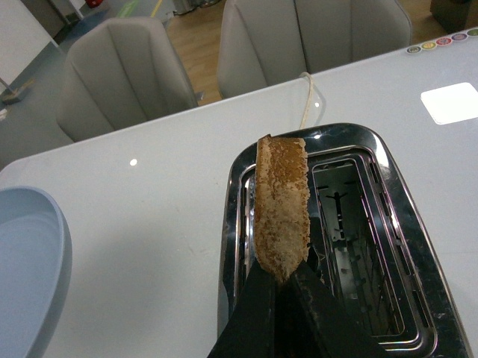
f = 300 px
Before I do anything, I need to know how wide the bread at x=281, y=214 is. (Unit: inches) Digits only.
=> 0.6
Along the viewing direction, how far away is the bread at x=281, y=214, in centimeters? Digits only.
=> 8.8
